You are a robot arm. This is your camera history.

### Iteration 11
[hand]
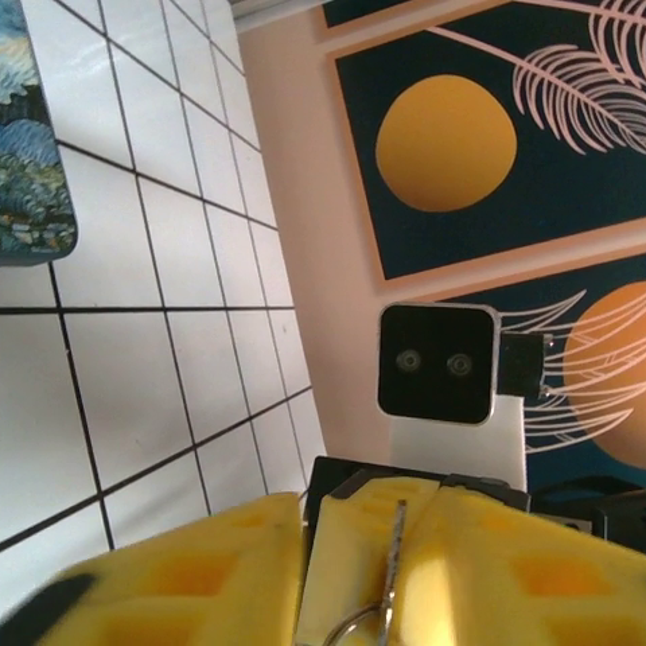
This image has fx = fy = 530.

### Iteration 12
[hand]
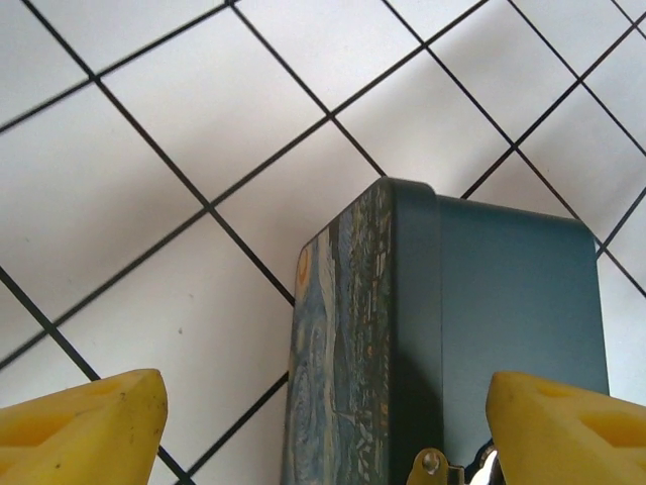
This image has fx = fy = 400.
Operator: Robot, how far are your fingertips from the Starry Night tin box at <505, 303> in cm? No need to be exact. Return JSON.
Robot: {"answer_cm": 6}

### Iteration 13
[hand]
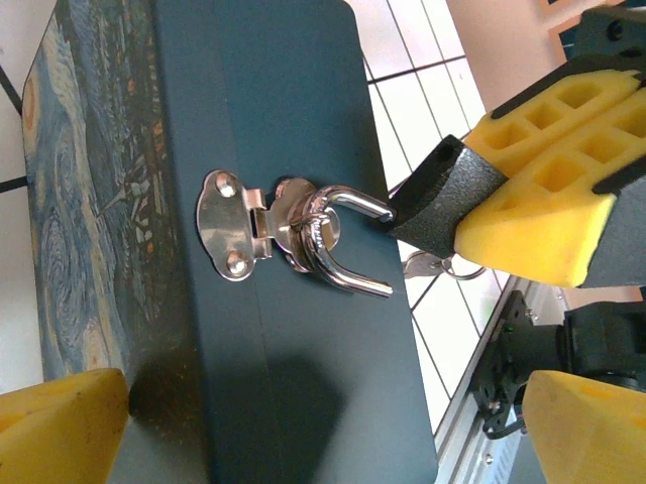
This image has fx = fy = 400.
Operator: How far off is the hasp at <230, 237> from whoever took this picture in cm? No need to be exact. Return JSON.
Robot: {"answer_cm": 8}
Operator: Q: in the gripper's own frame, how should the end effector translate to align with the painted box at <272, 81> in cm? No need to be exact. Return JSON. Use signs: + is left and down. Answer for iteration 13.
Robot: {"left_cm": 1, "down_cm": -6}
